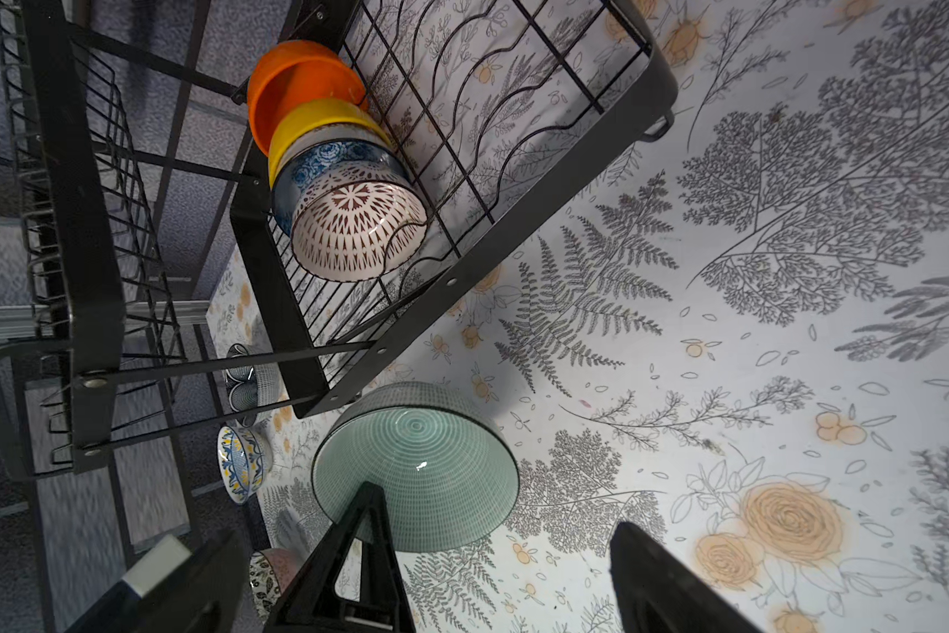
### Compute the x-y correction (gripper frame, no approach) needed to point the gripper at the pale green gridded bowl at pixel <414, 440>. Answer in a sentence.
The alignment correction needed for the pale green gridded bowl at pixel <414, 440> in the tool frame is 0.8 cm to the left and 8.3 cm down.

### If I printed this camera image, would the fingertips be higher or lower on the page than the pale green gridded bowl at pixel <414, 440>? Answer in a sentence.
In the camera image, the fingertips appear lower than the pale green gridded bowl at pixel <414, 440>.

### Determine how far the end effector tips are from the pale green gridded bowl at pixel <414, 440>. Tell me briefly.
Approximately 15.4 cm.

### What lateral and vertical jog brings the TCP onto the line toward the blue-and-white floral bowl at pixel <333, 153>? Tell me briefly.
About 6.9 cm to the left and 7.7 cm up.

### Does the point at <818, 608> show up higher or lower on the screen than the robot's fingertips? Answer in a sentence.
The point at <818, 608> is lower in the camera image.

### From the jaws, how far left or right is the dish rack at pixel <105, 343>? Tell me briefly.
Close to 14.5 cm to the left.

